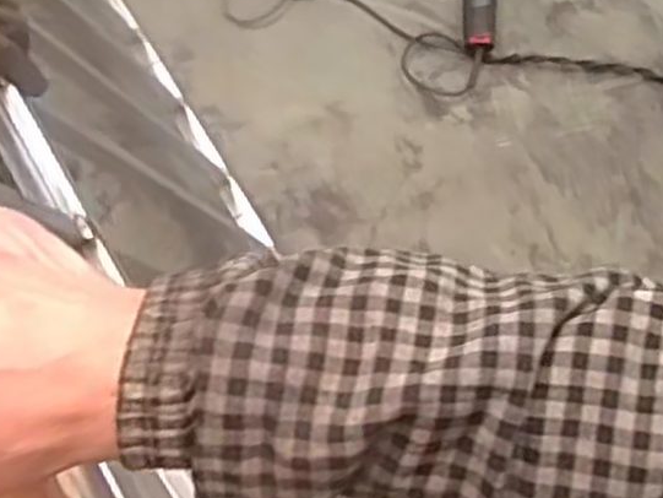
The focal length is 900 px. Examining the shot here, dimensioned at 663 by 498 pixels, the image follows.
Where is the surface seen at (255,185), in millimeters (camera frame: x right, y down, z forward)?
(-113, -103, 1458)

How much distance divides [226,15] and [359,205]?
15.82 inches

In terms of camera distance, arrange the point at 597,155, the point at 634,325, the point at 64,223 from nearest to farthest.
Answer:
1. the point at 634,325
2. the point at 64,223
3. the point at 597,155

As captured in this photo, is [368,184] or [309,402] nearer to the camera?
[309,402]

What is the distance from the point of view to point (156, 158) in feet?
4.454

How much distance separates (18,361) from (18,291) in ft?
0.083

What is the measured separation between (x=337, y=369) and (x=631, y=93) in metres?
1.209

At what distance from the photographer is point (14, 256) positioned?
0.330 meters

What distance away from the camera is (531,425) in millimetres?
284

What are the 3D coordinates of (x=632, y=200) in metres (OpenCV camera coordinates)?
(0.462, -0.072, 1.330)

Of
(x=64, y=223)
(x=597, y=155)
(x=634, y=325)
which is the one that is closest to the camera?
(x=634, y=325)

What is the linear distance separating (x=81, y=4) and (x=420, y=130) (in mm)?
534

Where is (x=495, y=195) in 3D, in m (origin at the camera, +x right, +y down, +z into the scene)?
(0.257, -0.083, 1.386)

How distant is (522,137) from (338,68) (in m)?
0.327

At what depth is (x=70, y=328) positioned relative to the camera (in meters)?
0.309

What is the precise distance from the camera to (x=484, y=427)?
28.3 centimetres

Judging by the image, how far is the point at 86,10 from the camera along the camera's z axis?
137.8 cm

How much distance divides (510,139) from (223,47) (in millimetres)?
505

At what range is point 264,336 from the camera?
0.293 metres

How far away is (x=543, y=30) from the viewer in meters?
1.410

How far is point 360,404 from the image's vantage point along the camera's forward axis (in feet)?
0.925

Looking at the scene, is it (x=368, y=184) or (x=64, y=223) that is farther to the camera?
(x=368, y=184)
